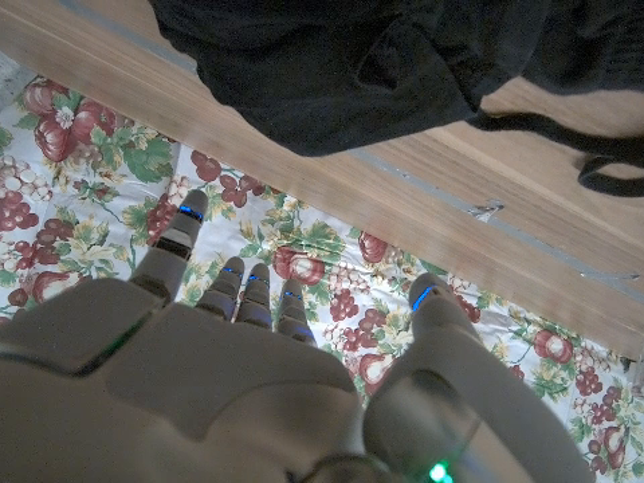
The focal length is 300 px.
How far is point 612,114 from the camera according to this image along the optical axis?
162 mm

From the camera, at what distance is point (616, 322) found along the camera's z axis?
0.49 m

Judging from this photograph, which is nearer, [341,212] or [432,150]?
[432,150]

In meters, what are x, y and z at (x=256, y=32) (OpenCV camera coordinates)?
(-0.027, -0.078, 0.121)

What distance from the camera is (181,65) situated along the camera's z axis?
26.6cm

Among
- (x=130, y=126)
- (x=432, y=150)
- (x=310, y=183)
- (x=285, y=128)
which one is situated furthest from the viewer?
(x=130, y=126)

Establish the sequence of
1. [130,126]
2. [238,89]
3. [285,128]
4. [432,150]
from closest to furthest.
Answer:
[238,89] < [285,128] < [432,150] < [130,126]

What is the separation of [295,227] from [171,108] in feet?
0.83

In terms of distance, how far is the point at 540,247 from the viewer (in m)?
0.34

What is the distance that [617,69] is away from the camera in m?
0.10

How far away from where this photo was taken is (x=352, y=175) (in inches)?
13.69

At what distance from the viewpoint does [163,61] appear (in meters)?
0.27

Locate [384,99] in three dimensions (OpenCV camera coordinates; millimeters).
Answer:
(30, -65, 153)

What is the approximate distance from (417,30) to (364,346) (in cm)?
52.0

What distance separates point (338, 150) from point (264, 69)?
0.07 meters

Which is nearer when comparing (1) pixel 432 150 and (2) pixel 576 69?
(2) pixel 576 69

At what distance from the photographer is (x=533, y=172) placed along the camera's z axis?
0.23 meters

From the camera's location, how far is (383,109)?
0.16 m

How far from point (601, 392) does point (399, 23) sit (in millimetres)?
891

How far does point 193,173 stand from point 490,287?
1.891 feet

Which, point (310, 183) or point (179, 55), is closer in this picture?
point (179, 55)

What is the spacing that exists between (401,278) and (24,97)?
0.69m

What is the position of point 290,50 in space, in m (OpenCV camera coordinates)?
(-0.014, -0.073, 0.125)
